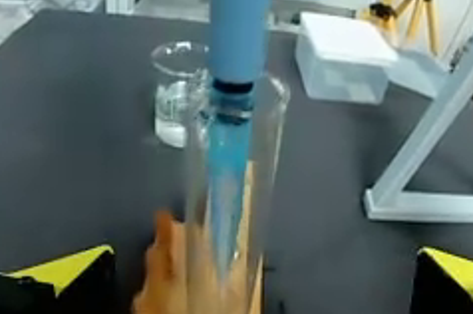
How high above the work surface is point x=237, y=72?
0.217 m.
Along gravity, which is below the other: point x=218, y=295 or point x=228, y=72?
Point x=218, y=295.
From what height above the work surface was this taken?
0.251 m.
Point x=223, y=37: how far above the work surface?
0.223 m.
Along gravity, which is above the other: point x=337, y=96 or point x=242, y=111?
Point x=242, y=111.
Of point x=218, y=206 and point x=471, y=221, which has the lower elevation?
Point x=471, y=221.
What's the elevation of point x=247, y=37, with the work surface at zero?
0.223 m.
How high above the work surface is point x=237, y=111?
0.209 m.
